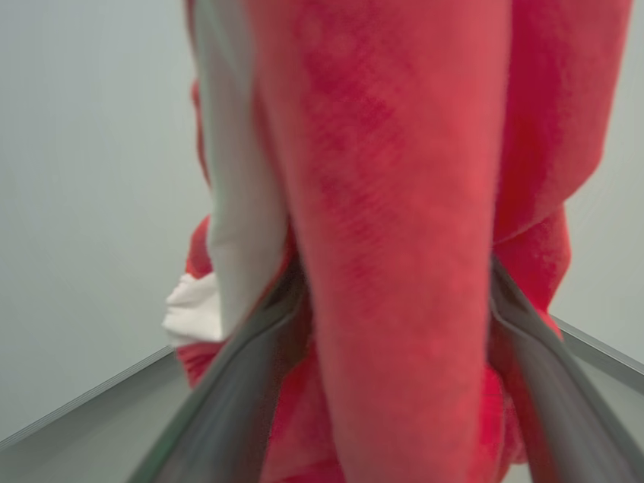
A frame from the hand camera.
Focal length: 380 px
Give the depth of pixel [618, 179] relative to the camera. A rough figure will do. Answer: 48 cm
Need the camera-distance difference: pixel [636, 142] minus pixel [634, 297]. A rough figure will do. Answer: -7 cm
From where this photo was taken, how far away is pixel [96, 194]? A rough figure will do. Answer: 51 cm
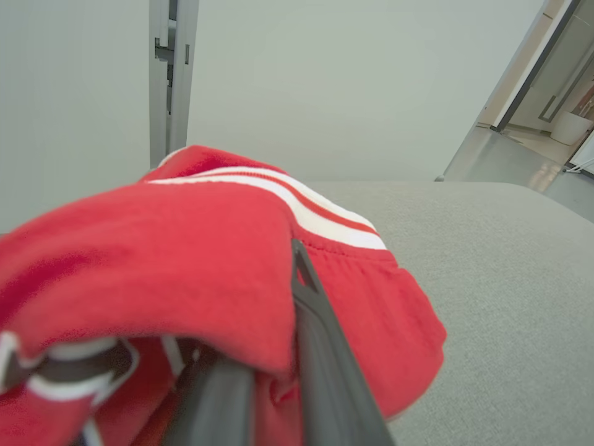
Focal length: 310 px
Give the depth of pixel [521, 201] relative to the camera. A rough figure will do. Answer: 76 cm
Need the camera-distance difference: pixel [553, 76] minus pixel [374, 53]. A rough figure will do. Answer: 268 cm
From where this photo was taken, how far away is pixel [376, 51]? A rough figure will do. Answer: 76 cm
